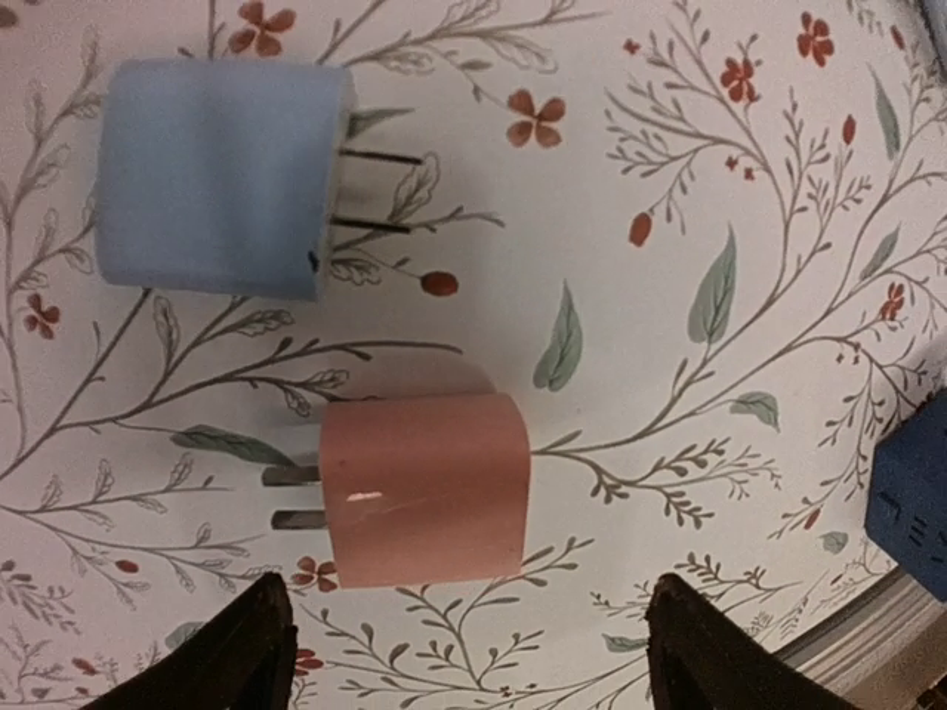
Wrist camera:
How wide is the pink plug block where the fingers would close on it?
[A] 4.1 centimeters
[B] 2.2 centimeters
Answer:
A
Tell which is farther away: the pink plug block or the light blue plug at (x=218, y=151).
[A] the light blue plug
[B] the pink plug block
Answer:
B
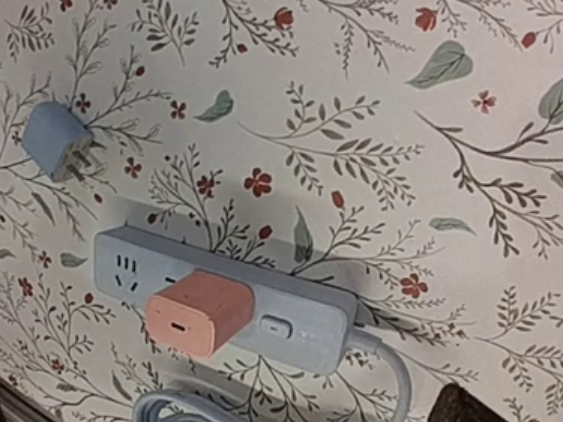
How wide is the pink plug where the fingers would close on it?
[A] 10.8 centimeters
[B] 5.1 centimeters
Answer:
B
